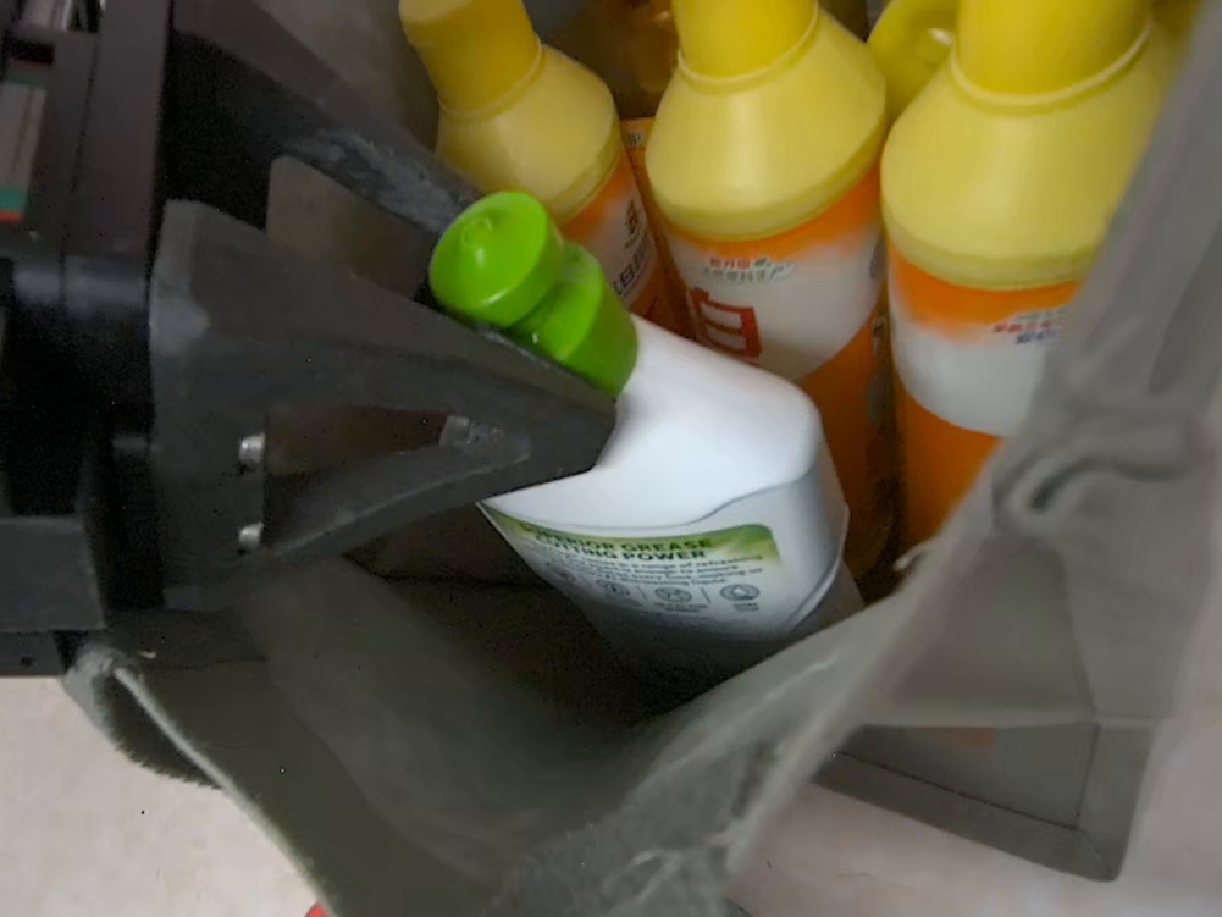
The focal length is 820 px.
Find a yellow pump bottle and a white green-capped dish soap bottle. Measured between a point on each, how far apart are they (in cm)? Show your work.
Yellow pump bottle: at (529, 133), depth ≈ 21.0 cm
White green-capped dish soap bottle: at (691, 540), depth ≈ 17.3 cm
Gap in the image plane ≈ 10.3 cm
Depth gap = 21.0 - 17.3 = 3.7 cm
Total distance = √(gap in the image plane² + depth gap²) = √(10.3² + 3.7²) = 10.9 cm
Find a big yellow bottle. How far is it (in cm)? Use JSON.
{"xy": [764, 138], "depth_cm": 18.0}
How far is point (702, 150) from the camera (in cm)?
18.7
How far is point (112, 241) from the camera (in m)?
0.103
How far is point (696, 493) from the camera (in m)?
0.165
